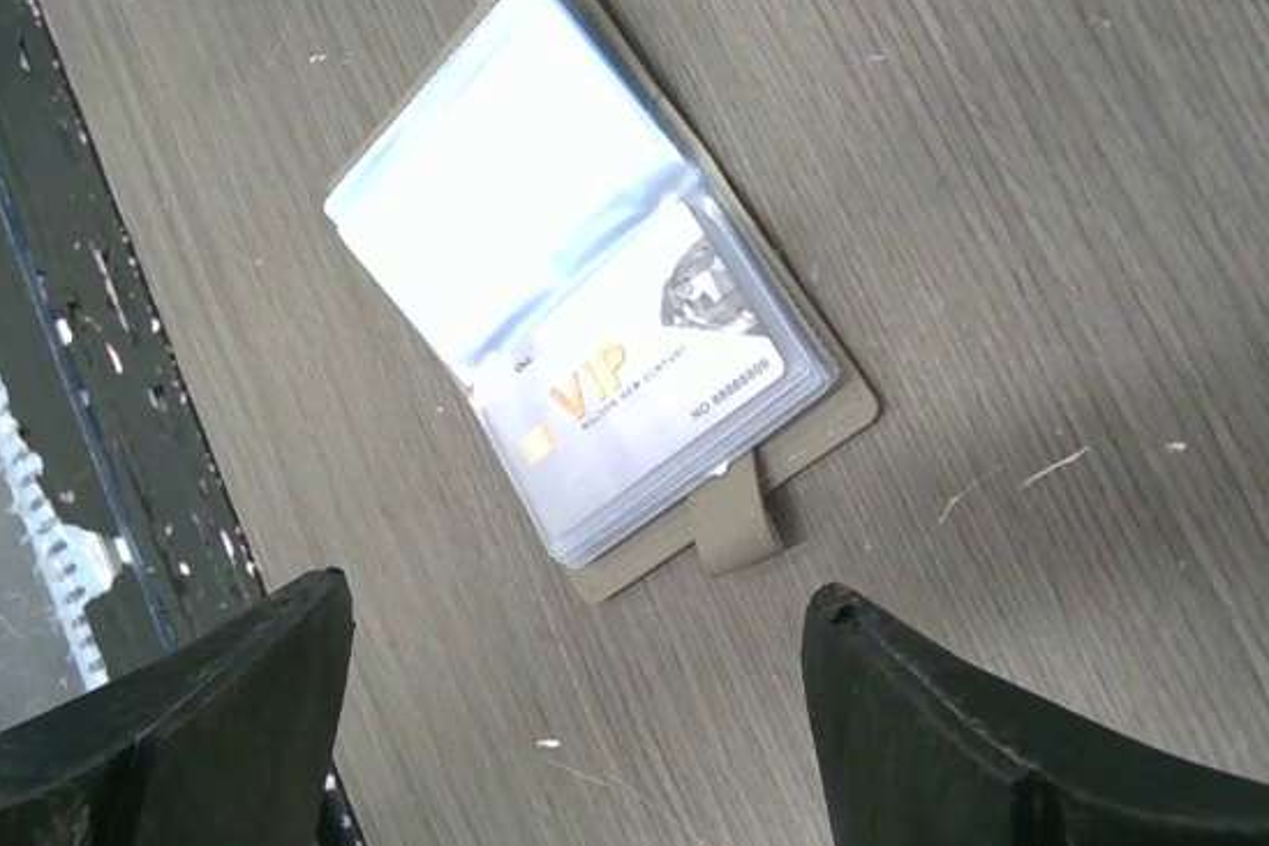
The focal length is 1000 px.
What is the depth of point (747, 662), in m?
0.277
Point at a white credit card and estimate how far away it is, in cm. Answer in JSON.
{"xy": [648, 357], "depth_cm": 26.6}
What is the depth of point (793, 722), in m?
0.273
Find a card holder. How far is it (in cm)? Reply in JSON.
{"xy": [722, 523], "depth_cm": 26.3}
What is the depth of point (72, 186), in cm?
39.8
